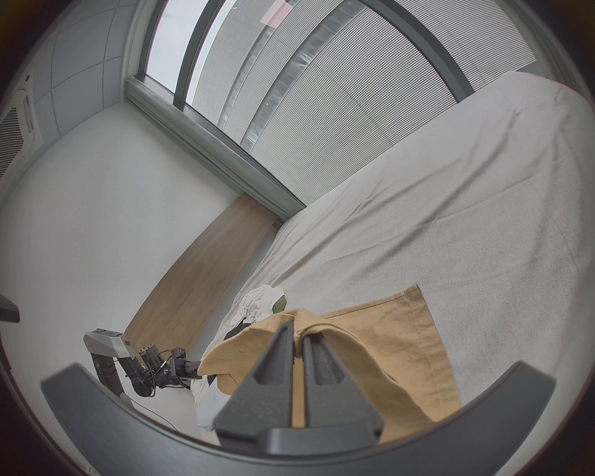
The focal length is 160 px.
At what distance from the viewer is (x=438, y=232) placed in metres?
0.241

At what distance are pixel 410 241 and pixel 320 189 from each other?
1.015 m

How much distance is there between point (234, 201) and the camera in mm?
1311

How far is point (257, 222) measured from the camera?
1.351 metres

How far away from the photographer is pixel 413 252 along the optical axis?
269mm

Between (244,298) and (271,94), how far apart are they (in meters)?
1.249

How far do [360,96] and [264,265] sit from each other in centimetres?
118.2

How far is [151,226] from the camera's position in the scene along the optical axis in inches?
35.44

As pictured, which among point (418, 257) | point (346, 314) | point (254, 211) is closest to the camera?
point (418, 257)

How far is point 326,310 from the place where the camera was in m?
0.357

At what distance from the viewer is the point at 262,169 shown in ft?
4.229

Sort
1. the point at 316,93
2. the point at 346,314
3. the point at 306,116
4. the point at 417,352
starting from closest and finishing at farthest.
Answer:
the point at 417,352 < the point at 346,314 < the point at 316,93 < the point at 306,116

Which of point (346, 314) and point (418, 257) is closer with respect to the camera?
point (418, 257)

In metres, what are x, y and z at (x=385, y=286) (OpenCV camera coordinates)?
(0.169, 0.090, 0.277)

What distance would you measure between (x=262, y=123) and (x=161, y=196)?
95.7 cm

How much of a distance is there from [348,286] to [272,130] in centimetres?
117.3

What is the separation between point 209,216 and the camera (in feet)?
3.935

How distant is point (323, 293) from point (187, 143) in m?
1.616

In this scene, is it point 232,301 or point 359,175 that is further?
point 232,301

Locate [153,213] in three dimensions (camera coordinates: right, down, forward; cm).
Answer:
(-105.1, -18.8, 93.4)

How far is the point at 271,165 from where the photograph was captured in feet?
4.133

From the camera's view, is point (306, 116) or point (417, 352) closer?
point (417, 352)

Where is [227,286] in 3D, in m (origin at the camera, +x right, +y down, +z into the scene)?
(-0.472, 0.322, 1.024)
